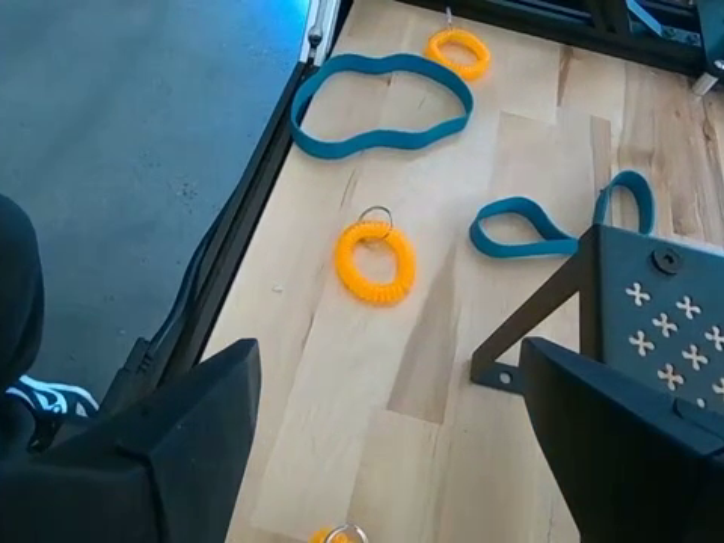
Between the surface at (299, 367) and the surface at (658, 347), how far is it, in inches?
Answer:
Approx. 6.9 in
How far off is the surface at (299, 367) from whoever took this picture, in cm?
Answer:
Approx. 26.5 cm
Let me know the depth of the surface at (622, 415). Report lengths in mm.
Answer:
Approx. 73 mm
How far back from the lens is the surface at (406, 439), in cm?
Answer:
Approx. 25.4 cm
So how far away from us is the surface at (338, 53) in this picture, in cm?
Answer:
Approx. 39.0 cm
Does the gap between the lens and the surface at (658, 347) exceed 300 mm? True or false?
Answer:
False
